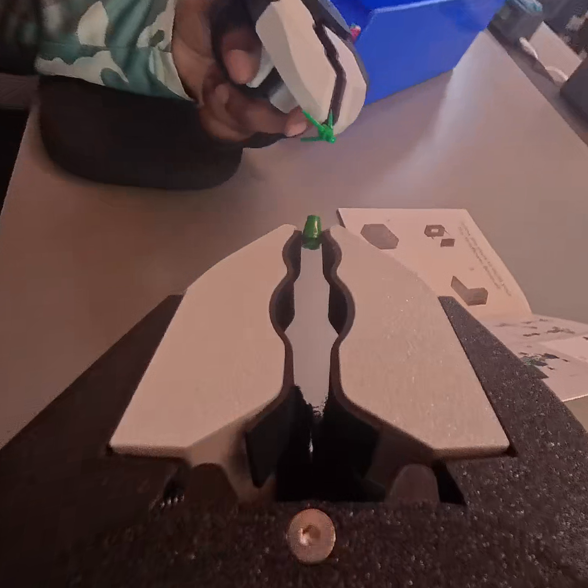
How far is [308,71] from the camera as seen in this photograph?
0.15 metres

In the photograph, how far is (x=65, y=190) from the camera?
0.24 meters

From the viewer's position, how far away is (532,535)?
0.06 meters

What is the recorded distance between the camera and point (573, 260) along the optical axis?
12.85 inches

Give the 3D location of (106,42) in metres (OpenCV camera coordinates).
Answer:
(-0.115, -0.159, 0.247)

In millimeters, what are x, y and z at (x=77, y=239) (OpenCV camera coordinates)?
(-117, -32, 229)

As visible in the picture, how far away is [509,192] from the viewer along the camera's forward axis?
35.8 centimetres

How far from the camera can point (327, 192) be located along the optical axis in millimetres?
297

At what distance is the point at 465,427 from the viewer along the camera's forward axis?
0.223 ft

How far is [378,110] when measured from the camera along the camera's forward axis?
377 mm

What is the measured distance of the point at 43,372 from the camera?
0.627ft
